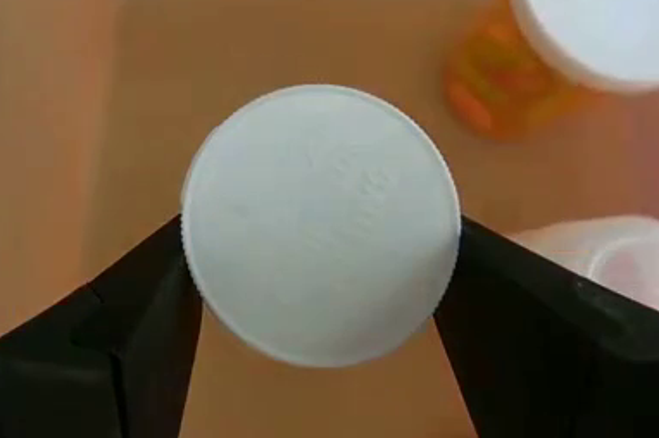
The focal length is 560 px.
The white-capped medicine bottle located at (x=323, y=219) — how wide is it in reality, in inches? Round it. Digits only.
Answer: 2
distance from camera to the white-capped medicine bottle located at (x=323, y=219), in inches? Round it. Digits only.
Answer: 4
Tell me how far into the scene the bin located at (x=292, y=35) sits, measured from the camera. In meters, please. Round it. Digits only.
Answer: 0.18
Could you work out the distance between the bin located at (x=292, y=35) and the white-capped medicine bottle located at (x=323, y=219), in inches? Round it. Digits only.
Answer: 4
